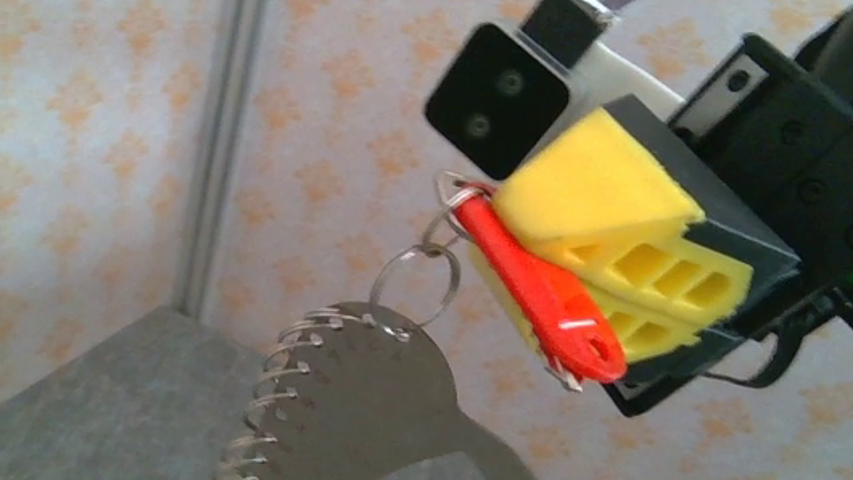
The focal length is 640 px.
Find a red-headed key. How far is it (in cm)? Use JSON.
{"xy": [576, 339], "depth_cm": 11.4}
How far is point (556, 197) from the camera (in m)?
0.128
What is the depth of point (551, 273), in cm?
12.5
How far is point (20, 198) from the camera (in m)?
0.518
